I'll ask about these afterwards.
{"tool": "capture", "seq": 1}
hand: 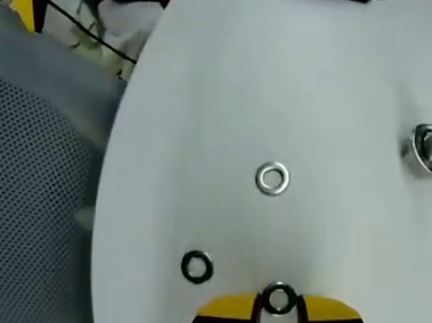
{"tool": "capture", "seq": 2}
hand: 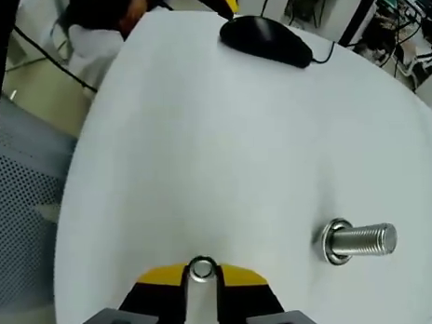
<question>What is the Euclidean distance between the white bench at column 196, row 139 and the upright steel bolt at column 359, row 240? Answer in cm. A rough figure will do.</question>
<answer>about 14 cm</answer>
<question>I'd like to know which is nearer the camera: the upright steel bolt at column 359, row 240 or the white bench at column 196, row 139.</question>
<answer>the upright steel bolt</answer>
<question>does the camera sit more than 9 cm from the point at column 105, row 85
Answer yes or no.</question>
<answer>yes</answer>
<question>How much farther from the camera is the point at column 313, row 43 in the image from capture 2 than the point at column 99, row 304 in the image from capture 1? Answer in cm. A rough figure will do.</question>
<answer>10 cm</answer>
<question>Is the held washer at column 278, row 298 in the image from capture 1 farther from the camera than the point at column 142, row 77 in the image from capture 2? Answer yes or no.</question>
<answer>no</answer>
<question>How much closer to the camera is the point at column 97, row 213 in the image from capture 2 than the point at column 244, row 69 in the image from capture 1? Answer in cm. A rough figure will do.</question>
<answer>4 cm</answer>
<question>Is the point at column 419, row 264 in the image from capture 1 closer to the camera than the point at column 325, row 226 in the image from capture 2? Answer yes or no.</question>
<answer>yes</answer>
